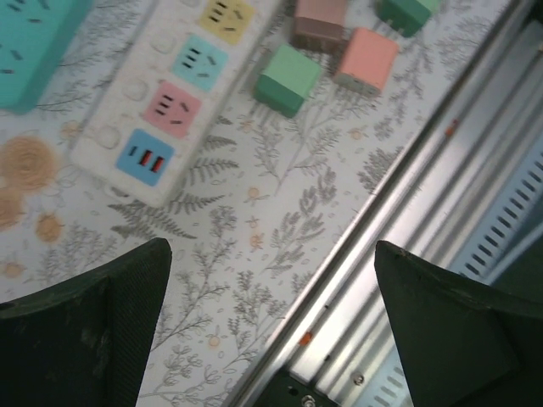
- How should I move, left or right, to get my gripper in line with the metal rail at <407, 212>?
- right
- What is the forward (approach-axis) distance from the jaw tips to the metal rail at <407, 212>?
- about 11 cm
